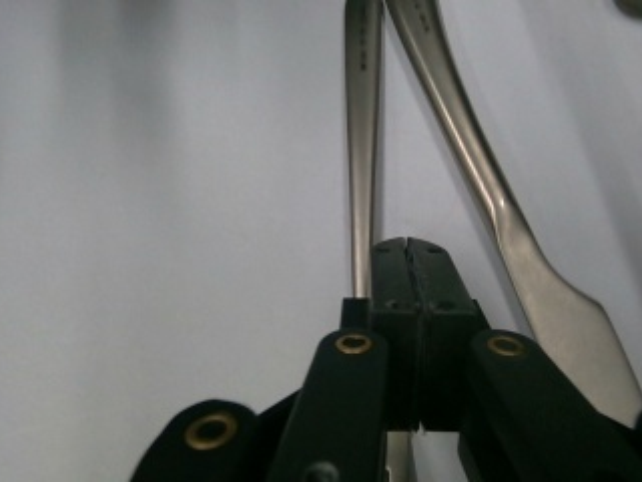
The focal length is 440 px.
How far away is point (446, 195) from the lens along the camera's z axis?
12.9cm

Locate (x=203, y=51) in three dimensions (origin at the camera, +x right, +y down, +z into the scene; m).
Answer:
(-0.042, -0.069, 0.162)

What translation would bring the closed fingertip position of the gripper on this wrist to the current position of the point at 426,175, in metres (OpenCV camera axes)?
(0.014, -0.027, 0.021)

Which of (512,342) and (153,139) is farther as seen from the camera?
(153,139)

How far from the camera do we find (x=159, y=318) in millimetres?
132

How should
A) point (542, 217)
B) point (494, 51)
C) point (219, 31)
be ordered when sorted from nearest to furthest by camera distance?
1. point (542, 217)
2. point (494, 51)
3. point (219, 31)

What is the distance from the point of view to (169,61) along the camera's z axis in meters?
0.163

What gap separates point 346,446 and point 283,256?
8.5 cm

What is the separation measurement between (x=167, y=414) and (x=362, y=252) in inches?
2.74

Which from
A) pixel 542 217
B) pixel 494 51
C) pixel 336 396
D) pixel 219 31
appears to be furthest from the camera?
pixel 219 31

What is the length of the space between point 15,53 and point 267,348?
152mm

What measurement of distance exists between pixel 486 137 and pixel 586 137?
3.1 centimetres

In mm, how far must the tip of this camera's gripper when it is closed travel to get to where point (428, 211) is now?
27

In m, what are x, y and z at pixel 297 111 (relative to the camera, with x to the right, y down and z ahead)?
(-0.007, -0.043, 0.147)

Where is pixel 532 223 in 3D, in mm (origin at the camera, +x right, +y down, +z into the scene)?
(62, -5, 122)

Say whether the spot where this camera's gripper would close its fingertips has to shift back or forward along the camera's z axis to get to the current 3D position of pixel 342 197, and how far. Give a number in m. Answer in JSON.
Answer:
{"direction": "forward", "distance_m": 0.024}

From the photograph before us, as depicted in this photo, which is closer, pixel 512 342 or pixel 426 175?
pixel 512 342

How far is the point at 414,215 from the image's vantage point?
129 millimetres

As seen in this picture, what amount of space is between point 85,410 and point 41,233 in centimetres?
5.9

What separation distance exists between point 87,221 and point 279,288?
0.224 feet

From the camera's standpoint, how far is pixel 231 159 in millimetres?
146

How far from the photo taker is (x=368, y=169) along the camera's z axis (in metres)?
0.135

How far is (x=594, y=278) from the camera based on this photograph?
0.115 m

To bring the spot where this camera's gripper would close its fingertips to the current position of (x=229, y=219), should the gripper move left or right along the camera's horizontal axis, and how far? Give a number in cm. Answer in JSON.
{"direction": "left", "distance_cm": 4.7}

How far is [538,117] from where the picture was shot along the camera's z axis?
133 mm

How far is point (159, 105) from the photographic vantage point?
0.157 m

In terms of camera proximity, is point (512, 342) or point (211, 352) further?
point (211, 352)
